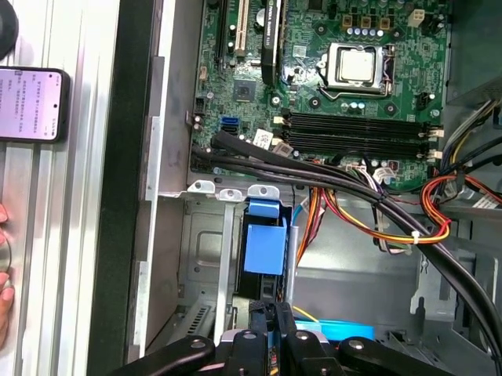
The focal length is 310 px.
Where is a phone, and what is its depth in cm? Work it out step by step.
Position in the image: (32, 105)
Opposite edges: (35, 67), (35, 142)
Apparent size = 142 - 67 = 75 px
Actual size ≈ 8.0 cm
Depth = focal length × actual size / apparent size = 310 × 8.0 / 75 = 33.1 cm
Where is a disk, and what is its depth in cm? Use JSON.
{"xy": [266, 242], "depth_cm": 16.9}
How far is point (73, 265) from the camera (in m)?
0.335
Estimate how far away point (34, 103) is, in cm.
32.7
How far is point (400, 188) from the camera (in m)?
0.306
